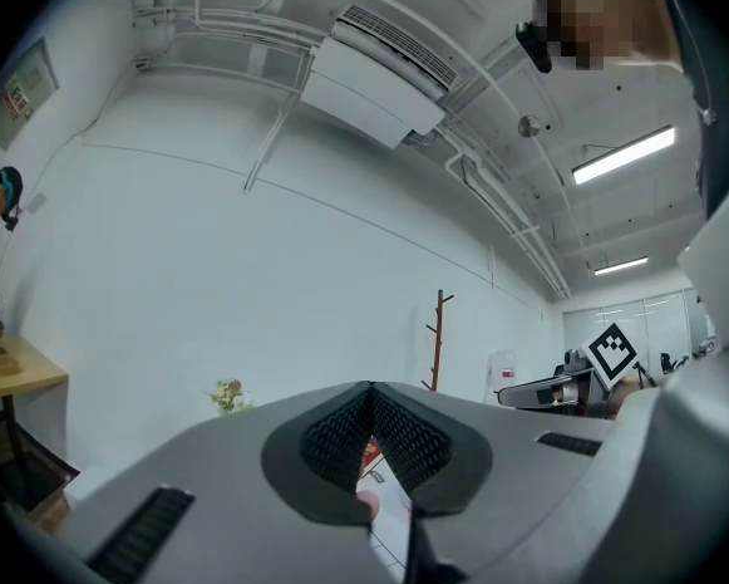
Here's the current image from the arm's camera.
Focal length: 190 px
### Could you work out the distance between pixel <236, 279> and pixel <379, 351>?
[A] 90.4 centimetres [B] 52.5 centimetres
A

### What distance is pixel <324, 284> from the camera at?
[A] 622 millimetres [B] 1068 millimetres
B

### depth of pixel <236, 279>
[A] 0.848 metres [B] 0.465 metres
A

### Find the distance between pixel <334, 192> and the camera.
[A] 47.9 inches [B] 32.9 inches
A

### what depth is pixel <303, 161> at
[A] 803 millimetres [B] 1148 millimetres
B

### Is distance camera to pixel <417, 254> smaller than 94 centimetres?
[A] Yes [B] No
B

